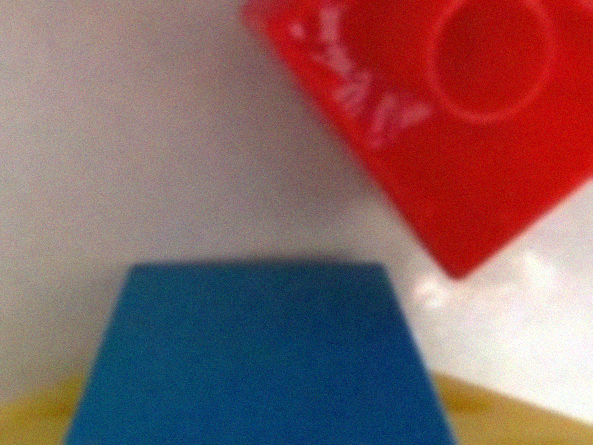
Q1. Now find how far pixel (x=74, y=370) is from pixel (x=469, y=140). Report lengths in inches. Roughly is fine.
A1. Close to 2 inches.

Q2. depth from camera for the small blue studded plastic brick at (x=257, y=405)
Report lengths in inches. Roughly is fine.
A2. Depth: 3 inches.

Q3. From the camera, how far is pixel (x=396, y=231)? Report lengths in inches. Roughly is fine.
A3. I'd say 4 inches.

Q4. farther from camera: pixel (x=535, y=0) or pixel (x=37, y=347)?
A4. The farther one is pixel (x=37, y=347).

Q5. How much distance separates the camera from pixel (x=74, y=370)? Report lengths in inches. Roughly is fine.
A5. Somewhere near 4 inches.

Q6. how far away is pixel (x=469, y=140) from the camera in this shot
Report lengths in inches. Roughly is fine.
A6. 3 inches.

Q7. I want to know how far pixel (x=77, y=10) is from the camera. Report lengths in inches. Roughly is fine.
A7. Roughly 3 inches.

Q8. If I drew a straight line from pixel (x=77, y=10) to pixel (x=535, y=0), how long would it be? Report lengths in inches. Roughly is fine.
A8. Somewhere around 2 inches.

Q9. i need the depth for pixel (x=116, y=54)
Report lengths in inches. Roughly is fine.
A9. 3 inches or so.

